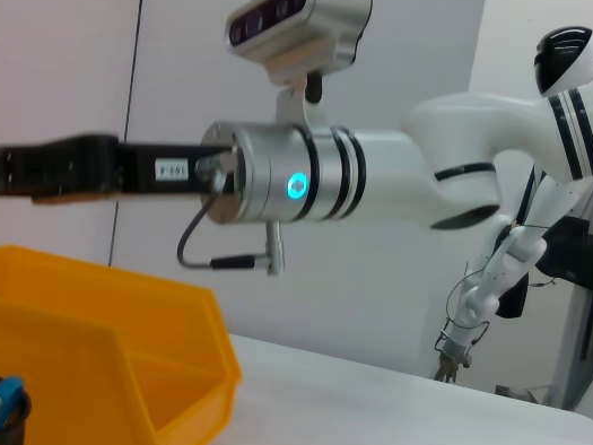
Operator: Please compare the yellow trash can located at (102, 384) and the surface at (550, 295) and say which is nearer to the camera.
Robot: the yellow trash can located at (102, 384)
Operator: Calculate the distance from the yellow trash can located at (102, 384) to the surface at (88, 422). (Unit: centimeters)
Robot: 2.7 centimeters
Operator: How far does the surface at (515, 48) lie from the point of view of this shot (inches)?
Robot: 94.6 inches
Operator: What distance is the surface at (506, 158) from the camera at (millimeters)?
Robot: 2393 millimeters
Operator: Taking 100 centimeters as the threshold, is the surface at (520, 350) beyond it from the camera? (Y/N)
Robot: Y
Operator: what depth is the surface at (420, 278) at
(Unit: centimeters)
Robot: 80.7 centimeters
